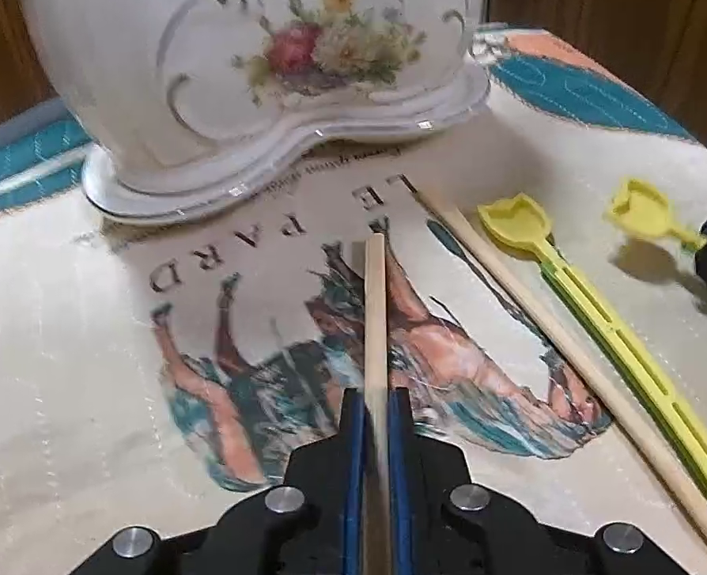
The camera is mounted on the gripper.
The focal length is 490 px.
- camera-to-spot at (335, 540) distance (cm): 7.3
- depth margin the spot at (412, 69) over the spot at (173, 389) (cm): 2.7
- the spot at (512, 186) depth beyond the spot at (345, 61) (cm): 3.2
